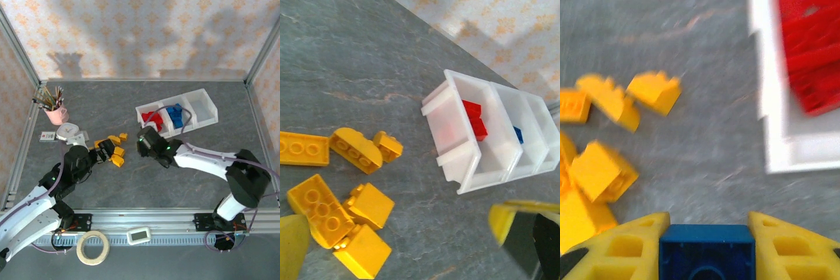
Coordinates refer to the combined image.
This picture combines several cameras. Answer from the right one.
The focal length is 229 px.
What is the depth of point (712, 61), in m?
0.23
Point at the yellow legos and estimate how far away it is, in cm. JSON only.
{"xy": [599, 172], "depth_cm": 18.2}
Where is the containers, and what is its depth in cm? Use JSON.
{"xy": [780, 154], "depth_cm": 15.3}
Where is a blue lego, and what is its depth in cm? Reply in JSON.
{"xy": [707, 252], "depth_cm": 7.4}
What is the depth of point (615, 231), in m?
0.07
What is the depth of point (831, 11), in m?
0.16
